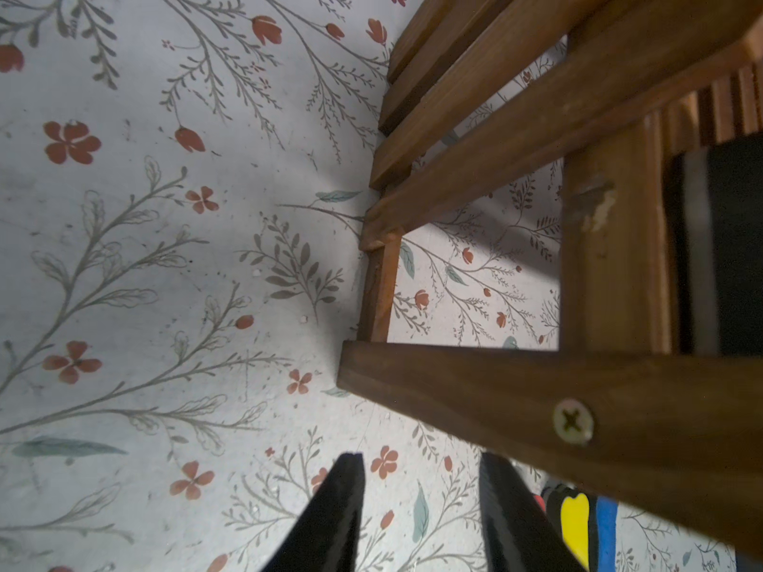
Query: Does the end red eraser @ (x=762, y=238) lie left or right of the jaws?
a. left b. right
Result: b.
